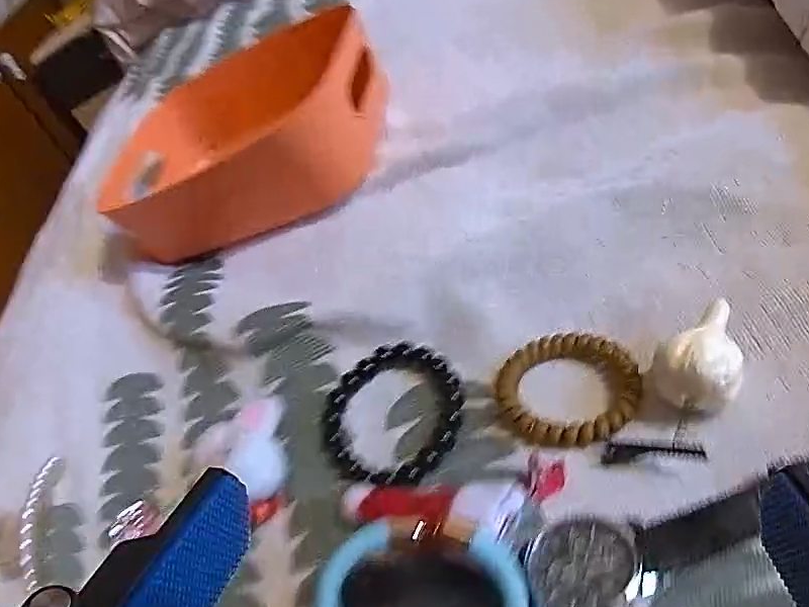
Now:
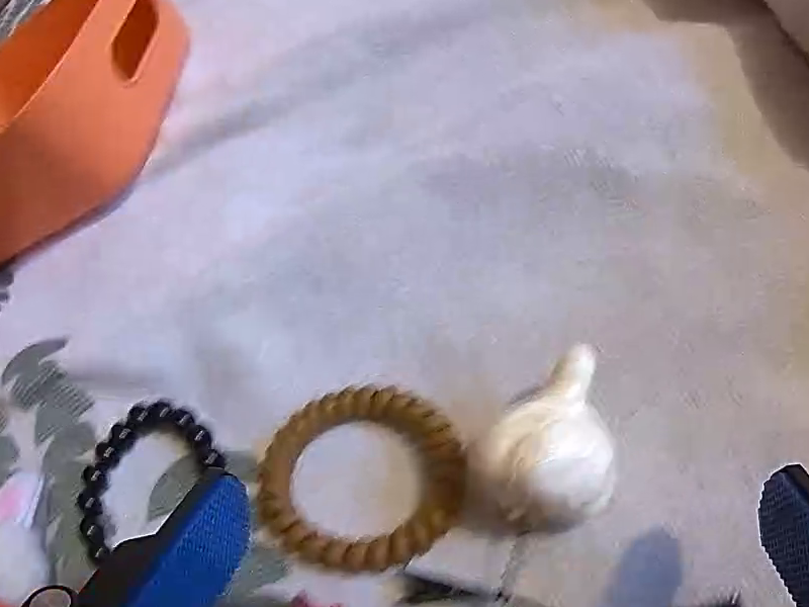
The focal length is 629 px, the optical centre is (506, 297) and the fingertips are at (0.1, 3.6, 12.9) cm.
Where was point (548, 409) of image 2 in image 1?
[705, 330]
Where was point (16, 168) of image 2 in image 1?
[254, 174]
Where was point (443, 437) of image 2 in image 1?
[626, 363]
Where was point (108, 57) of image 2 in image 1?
[345, 94]
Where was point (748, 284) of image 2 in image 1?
out of view
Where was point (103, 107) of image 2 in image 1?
[339, 133]
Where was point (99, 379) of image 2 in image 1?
[347, 328]
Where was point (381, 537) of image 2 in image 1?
[588, 422]
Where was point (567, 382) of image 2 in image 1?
[715, 316]
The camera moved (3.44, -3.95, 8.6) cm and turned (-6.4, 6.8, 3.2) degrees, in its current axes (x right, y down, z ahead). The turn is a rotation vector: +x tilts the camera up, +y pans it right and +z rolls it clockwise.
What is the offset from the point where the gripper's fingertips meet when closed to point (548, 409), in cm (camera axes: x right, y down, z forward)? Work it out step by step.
Match in image 1: (705, 330)
Lens distortion: small
Corrected for the turn = (705, 330) rotated by (6.4, -6.8, -3.2) degrees = (625, 251)
Disparity in y = 251 - 409 = -158 px
Pixels from centre = 251 - 297 = -46 px
Depth = (focal length × move down - pixels from centre × move ahead) / disparity = (629 × (-3.95) - (-46) × 8.6) / (-158) = (-2484.55 - (-395.6)) / (-158) = -2088.95 / (-158) = 13.2 cm
Right of the camera = (x - centre x) × depth / focal length = (548 - 506) × 13.2 / 629 = 0.9 cm
Down from the camera = (y - centre y) × depth / focal length = (409 - 297) × 13.2 / 629 = 2.4 cm
Offset = (right, down, depth) - fingertips = (0.9, 2.4, 13.2) - (0.1, 3.6, 12.9) = (0.8, -1.2, 0.3) cm
Would closing now pinch that exact spot? maybe
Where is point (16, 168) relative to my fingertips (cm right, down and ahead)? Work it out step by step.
Match in image 1: (254, 174)
Lens distortion: too large to triangulate
Depth ≈ 20.0 cm
Right of the camera ≈ -20.5 cm
Down from the camera ≈ -5.4 cm
Offset = (right, down, depth) - fingertips = (-20.5, -5.4, 20.0) - (0.1, 3.6, 12.9) = (-20.6, -9.0, 7.1) cm
Would closing now pinch that exact spot? no
